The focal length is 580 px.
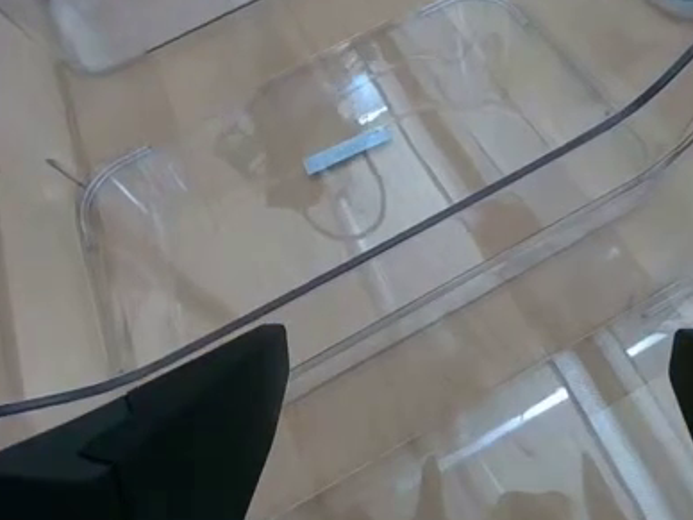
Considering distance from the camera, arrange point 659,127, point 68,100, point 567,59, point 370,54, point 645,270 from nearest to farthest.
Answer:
point 645,270 < point 659,127 < point 567,59 < point 370,54 < point 68,100

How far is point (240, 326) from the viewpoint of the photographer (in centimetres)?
23.5

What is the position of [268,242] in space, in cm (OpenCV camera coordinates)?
(-3.1, -0.8, 24.9)

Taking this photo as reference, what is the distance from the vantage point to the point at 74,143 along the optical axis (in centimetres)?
30.3

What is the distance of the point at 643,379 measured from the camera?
0.608ft

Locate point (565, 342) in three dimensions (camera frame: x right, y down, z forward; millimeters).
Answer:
(78, 29, 198)

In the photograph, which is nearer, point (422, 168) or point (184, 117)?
point (422, 168)

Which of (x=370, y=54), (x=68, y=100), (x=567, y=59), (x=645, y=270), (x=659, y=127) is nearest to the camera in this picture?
(x=645, y=270)

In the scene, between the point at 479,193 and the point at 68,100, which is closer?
the point at 479,193

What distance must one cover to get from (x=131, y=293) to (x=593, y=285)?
187 mm

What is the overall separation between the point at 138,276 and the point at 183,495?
0.646 ft

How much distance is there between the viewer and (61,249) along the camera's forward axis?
0.28 m

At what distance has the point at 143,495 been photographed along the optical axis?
0.07 m

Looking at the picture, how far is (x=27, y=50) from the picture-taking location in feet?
1.13

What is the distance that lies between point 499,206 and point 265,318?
103 millimetres

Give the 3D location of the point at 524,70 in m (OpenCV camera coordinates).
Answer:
(0.081, -0.086, 0.251)

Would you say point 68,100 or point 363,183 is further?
point 68,100

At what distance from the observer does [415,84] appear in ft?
0.86

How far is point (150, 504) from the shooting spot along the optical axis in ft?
0.22

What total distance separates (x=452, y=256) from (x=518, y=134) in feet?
0.21

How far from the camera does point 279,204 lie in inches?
10.04

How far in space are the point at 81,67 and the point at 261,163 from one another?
0.13 m

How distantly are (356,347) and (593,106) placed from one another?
142mm
